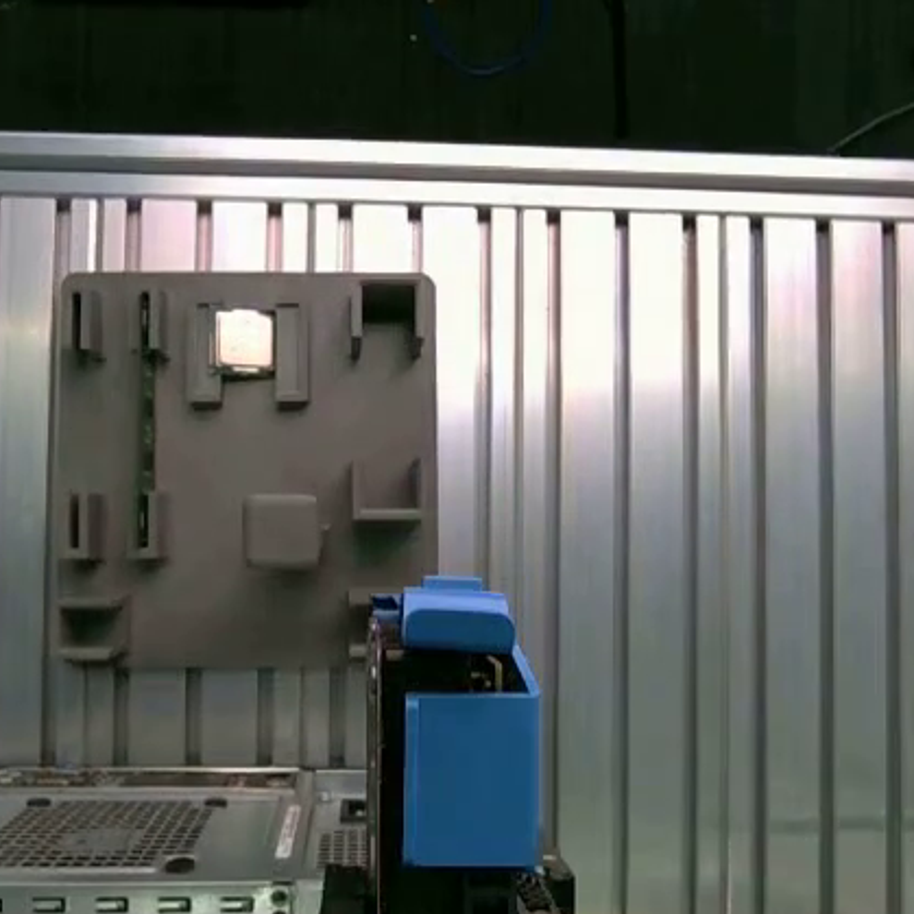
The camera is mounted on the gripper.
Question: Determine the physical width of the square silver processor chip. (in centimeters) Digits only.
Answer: 3.2

